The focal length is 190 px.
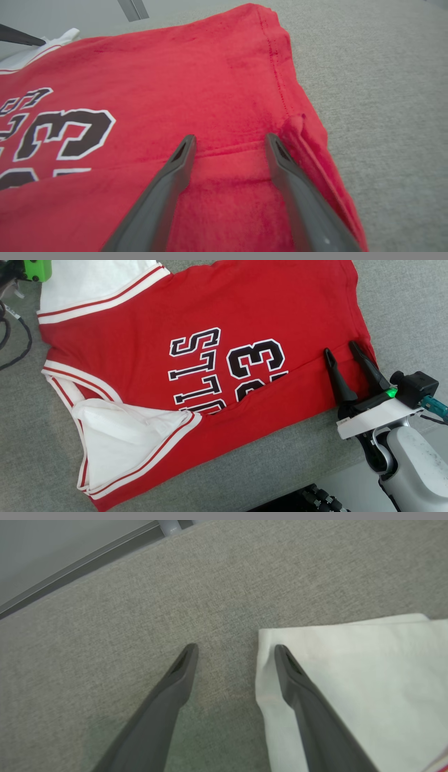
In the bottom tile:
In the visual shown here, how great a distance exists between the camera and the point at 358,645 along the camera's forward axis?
10.1 centimetres

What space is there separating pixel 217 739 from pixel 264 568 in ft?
0.335

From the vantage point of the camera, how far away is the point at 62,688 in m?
0.105

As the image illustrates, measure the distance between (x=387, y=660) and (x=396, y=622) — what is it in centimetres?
2.4

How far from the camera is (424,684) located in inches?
3.86

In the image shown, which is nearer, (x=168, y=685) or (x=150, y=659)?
(x=168, y=685)

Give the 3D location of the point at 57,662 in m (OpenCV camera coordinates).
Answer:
(-0.096, 0.010, 0.108)

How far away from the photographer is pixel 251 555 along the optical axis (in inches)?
4.53

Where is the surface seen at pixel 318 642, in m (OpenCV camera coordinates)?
(0.053, -0.002, 0.102)

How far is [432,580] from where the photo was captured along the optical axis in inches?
4.16

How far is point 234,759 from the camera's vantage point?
0.096m

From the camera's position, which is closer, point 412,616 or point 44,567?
point 412,616

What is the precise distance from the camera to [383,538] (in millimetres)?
112

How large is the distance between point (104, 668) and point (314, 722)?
108 millimetres

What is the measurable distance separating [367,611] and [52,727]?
0.627 feet

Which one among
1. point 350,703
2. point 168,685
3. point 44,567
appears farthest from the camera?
point 44,567

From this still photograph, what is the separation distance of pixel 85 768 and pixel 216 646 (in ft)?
0.309

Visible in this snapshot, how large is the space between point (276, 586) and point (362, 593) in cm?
5.2

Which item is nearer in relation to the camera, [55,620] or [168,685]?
[168,685]

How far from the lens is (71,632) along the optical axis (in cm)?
11.2

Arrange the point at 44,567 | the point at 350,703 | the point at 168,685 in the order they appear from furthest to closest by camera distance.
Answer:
the point at 44,567
the point at 350,703
the point at 168,685

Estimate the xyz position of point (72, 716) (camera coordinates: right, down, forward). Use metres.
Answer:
(-0.082, 0.039, 0.102)

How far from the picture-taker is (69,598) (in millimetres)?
119
